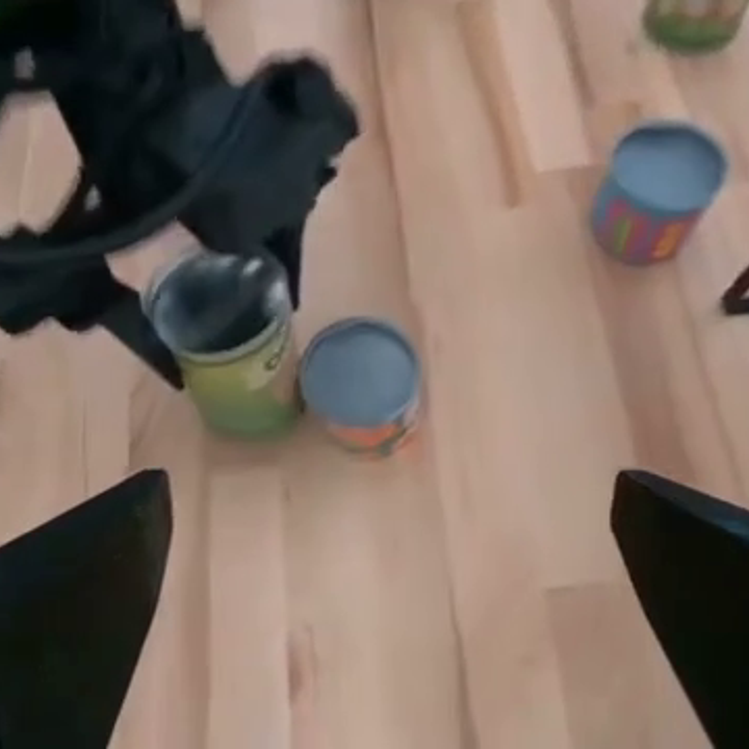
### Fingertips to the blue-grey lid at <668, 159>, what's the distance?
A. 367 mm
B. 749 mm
A

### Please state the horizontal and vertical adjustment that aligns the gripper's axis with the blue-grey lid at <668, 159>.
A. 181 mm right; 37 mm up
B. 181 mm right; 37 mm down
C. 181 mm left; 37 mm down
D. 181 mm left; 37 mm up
A

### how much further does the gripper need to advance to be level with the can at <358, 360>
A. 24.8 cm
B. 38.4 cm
A

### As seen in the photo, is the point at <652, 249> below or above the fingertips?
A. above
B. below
A

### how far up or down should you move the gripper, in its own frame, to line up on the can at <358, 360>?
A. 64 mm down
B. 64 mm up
A

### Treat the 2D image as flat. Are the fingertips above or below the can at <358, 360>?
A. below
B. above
A

